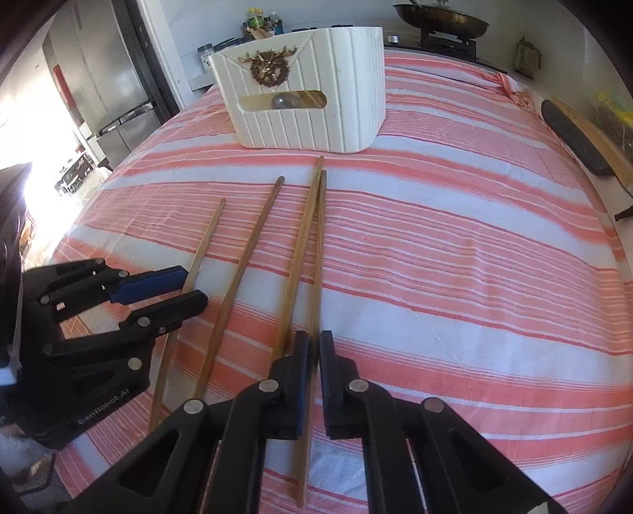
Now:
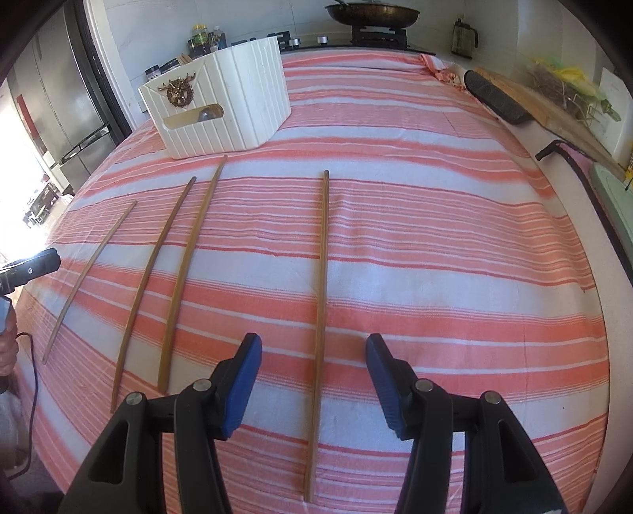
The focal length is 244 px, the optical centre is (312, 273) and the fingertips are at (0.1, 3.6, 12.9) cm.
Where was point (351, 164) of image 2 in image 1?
[473, 200]
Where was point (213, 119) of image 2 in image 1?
[309, 109]
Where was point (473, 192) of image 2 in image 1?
[573, 252]
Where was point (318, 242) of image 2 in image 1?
[456, 298]
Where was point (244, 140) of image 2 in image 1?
[345, 141]
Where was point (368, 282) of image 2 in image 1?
[505, 353]
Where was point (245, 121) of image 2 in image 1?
[351, 118]
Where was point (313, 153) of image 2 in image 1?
[431, 176]
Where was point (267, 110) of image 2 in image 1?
[374, 109]
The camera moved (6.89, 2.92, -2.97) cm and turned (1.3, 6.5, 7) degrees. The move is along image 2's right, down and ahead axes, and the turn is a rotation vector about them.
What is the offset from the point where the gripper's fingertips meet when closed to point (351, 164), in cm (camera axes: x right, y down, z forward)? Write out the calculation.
Same point in image 1: (473, 200)
Lens distortion: too large to triangulate
Depth by eye ≈ 20.5 cm
Right of the camera ≈ 3.6 cm
Down from the camera ≈ -10.0 cm
From the fingertips = (right, down, depth) − fingertips = (3.6, -10.0, 20.5) − (0.1, 3.6, 12.9) = (3.5, -13.6, 7.6) cm
Between the fingers? no
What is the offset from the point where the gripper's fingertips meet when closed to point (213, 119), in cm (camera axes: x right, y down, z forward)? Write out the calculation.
Same point in image 1: (309, 109)
Lens distortion: too large to triangulate
Depth by eye ≈ 21.3 cm
Right of the camera ≈ -10.9 cm
Down from the camera ≈ -17.0 cm
From the fingertips = (right, down, depth) − fingertips = (-10.9, -17.0, 21.3) − (0.1, 3.6, 12.9) = (-11.0, -20.6, 8.4) cm
Between the fingers? no
